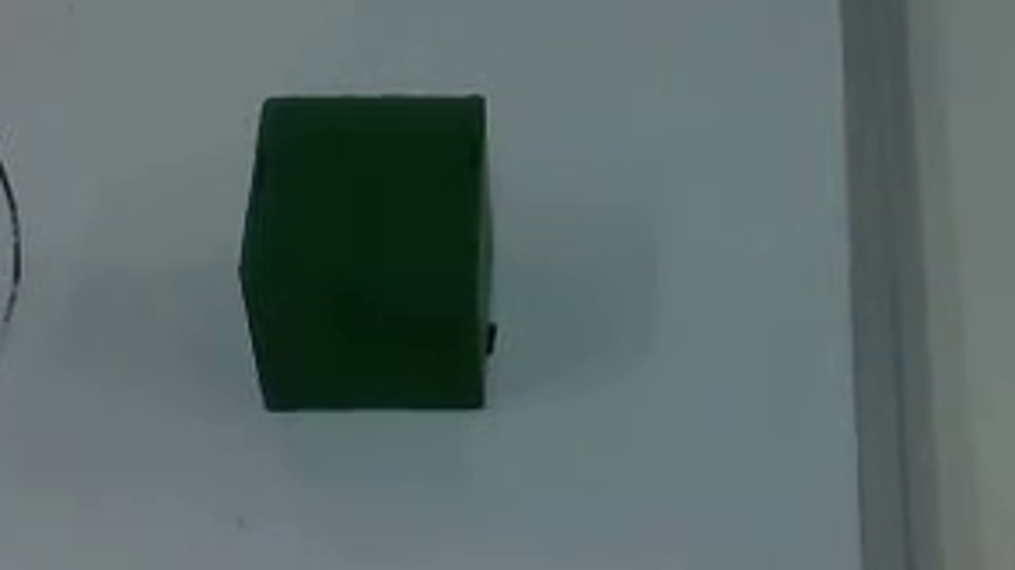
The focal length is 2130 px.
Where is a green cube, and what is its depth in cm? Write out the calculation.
Pixel: (372, 253)
Endpoints: (365, 99), (365, 410)
Size in pixels = 410 − 99 = 311 px
Real size ≈ 6.8 cm
Distance from the camera = focal length × real size / size in pixels = 2130 × 6.8 / 311 = 46.6 cm
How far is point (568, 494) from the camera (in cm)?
45.7
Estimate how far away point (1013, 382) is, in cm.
47.7
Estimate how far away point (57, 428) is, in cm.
47.4
